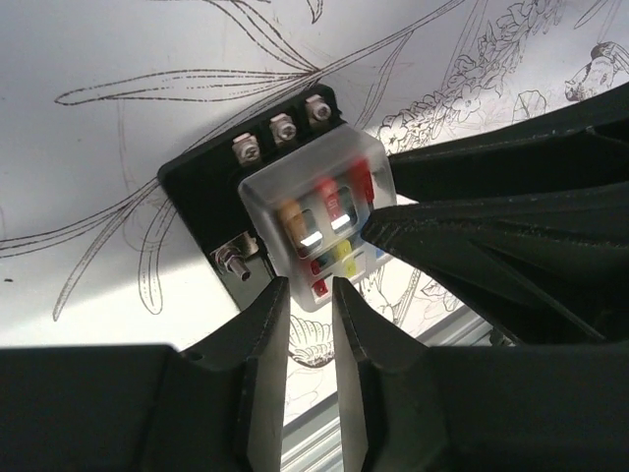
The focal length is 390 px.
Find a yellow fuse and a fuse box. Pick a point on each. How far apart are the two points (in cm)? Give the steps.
Yellow fuse: pixel (344, 248), depth: about 14.5 cm
Fuse box: pixel (311, 201), depth: about 12.8 cm
Difference across the image: about 2.0 cm
Depth difference = 14.5 - 12.8 = 1.7 cm
Total distance = sqrt(difference across the image^2 + depth difference^2) = sqrt(2.0^2 + 1.7^2) = 2.6 cm
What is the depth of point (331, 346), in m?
0.236
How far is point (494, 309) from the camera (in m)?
0.133
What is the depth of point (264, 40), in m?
0.124
